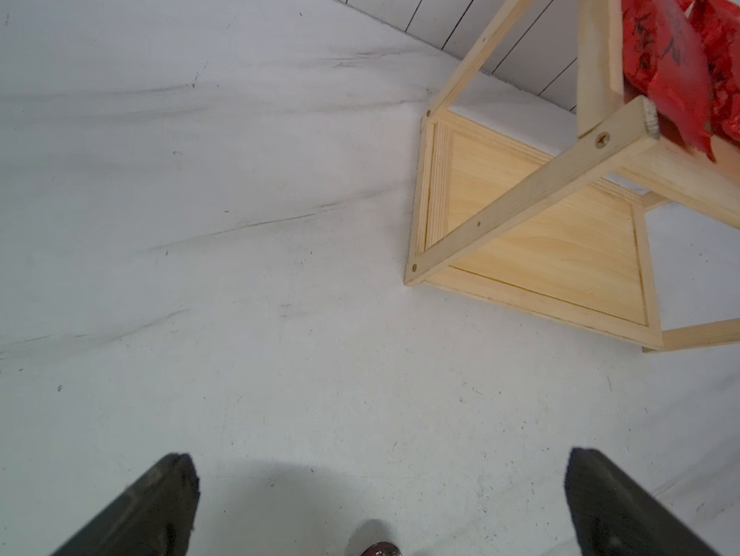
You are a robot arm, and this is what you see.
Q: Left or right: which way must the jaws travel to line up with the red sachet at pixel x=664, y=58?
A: right
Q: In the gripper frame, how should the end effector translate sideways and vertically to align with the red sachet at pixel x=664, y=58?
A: 13.1 cm right; 7.8 cm up
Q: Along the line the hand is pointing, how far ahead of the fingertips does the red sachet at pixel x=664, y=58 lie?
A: 13.0 cm
